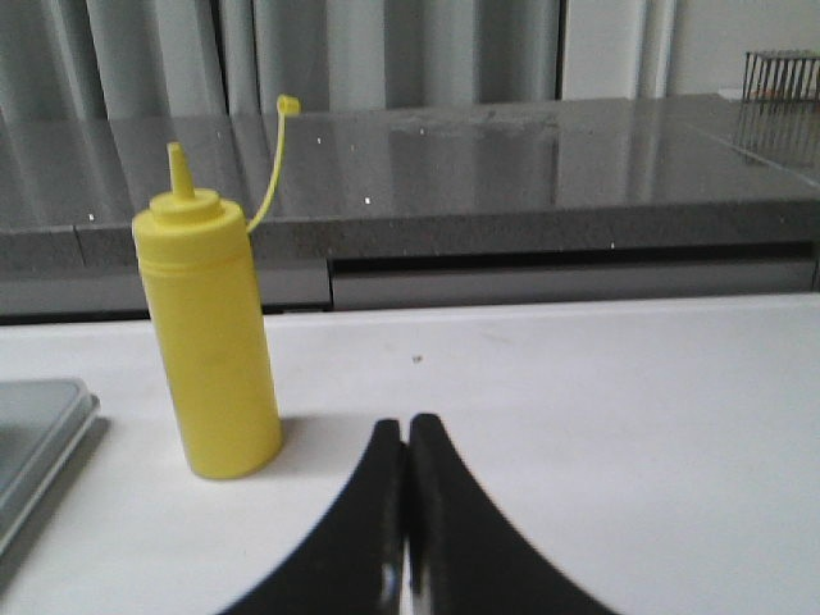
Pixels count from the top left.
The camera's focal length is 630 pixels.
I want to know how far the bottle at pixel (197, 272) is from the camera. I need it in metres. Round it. 0.34 metres
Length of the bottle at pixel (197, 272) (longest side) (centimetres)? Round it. 21 centimetres
